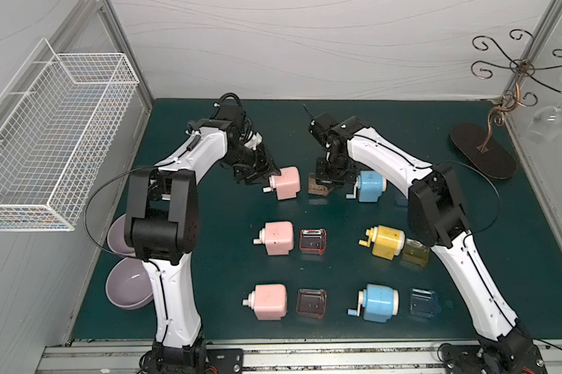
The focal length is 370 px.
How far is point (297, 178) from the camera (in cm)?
96.3
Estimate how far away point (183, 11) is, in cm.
101.4
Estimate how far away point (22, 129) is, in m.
0.69
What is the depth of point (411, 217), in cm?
65.5
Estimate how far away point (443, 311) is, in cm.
82.1
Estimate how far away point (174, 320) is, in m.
0.61
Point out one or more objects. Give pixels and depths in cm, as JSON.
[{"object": "white wire basket", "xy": [34, 153], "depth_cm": 70.6}, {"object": "yellow sharpener", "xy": [387, 243], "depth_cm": 85.2}, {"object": "black metal hook stand", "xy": [491, 155], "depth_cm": 107.7}, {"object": "clear glass cup", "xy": [545, 123], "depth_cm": 89.5}, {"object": "blue tray front row", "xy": [422, 303], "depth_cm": 83.8}, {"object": "blue sharpener front row", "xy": [377, 303], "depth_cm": 75.9}]
